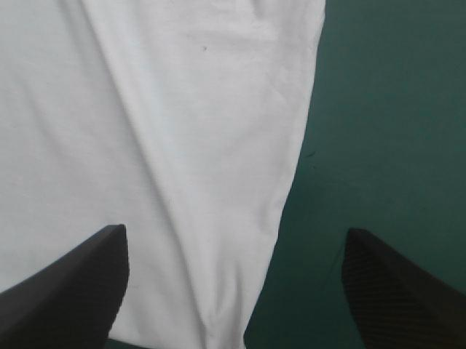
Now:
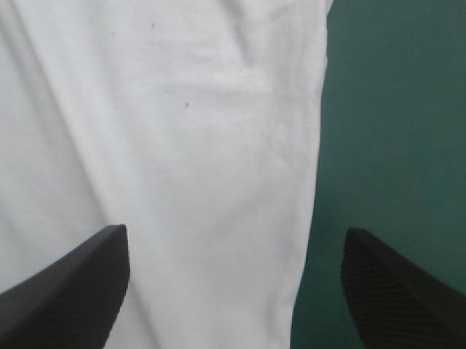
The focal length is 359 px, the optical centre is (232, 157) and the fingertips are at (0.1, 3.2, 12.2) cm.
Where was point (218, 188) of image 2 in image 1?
[228, 117]
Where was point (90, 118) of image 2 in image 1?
[124, 55]
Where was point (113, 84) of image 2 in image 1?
[144, 28]
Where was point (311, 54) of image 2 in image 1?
[311, 10]
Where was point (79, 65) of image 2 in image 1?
[115, 10]
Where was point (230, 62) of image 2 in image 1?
[244, 14]
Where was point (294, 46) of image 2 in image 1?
[298, 4]
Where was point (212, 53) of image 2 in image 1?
[229, 6]
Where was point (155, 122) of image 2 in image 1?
[178, 61]
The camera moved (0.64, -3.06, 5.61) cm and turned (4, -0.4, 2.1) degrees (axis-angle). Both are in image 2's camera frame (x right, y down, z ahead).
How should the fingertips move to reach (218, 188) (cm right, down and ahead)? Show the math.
Same point in image 1: (228, 117)
Lens distortion: small
Corrected for the turn = (228, 117) rotated by (-4, 0.4, -2.1) degrees = (230, 142)
Disparity in y = 142 − 188 = -46 px
Pixels from centre = 142 − 157 = -15 px
Depth = (focal length × move down − pixels from centre × move ahead) ÷ disparity = (359 × (-3.06) − (-15) × 5.61) ÷ (-46) = (-1098.54 − (-84.15)) ÷ (-46) = -1014.39 ÷ (-46) = 22.1 cm
Right of the camera = (x − centre x) × depth ÷ focal length = (218 − 232) × 22.1 ÷ 359 = -0.9 cm
Down from the camera = (y − centre y) × depth ÷ focal length = (188 − 157) × 22.1 ÷ 359 = 1.9 cm
From the fingertips = (right, down, depth) − fingertips = (-0.9, 1.9, 22.1) − (0.1, 3.2, 12.2) = (-1.0, -1.3, 9.9) cm
Is that point where the fingertips would close? no
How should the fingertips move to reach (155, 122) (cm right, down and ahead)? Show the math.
Same point in image 1: (178, 61)
Lens distortion: small
Corrected for the turn = (178, 61) rotated by (-4, 0.4, -2.1) degrees = (178, 89)
Disparity in y = 89 − 122 = -33 px
Pixels from centre = 89 − 157 = -68 px
Depth = (focal length × move down − pixels from centre × move ahead) ÷ disparity = (359 × (-3.06) − (-68) × 5.61) ÷ (-33) = (-1098.54 − (-381.48)) ÷ (-33) = -717.06 ÷ (-33) = 21.7 cm
Right of the camera = (x − centre x) × depth ÷ focal length = (155 − 232) × 21.7 ÷ 359 = -4.7 cm
Down from the camera = (y − centre y) × depth ÷ focal length = (122 − 157) × 21.7 ÷ 359 = -2.1 cm
From the fingertips = (right, down, depth) − fingertips = (-4.7, -2.1, 21.7) − (0.1, 3.2, 12.2) = (-4.8, -5.3, 9.5) cm
Is that point where the fingertips would close? no
